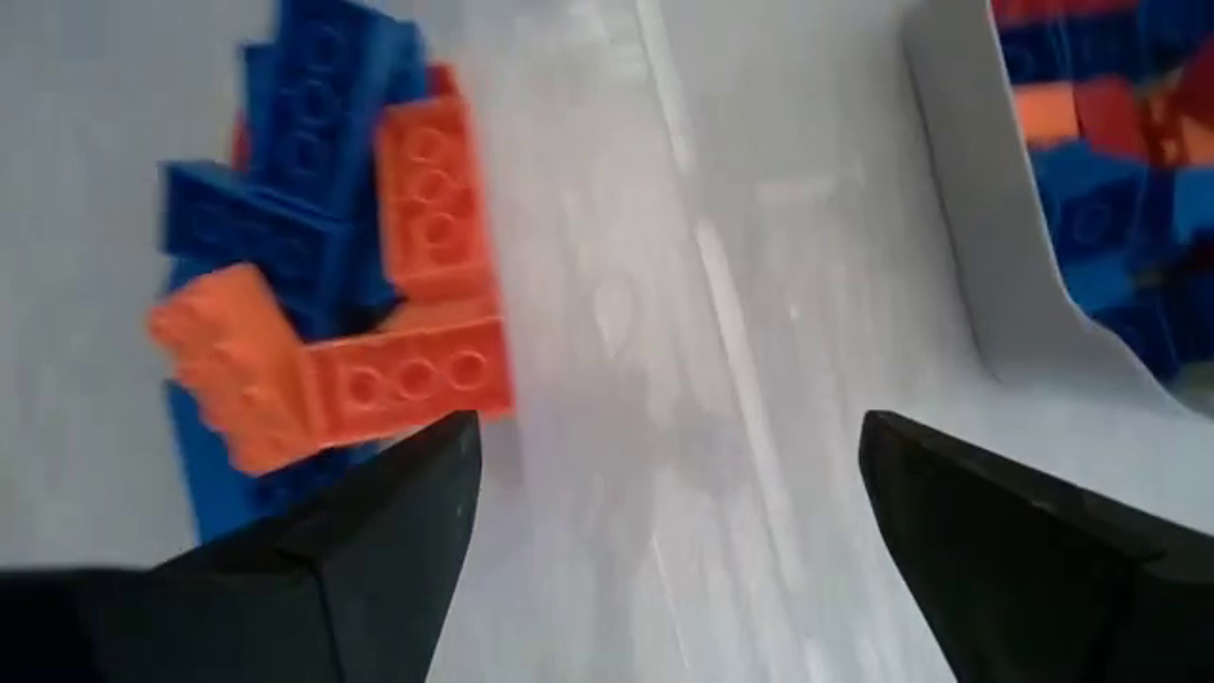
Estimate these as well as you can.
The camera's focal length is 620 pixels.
Input: Tell me the actual length of the orange block near <220, 329>. (Unit: m) Number only.
Output: 0.063
Input: How wide is the orange block near <220, 329>, so I know how far to open the claw? (Unit: m) Number only.
Output: 0.036
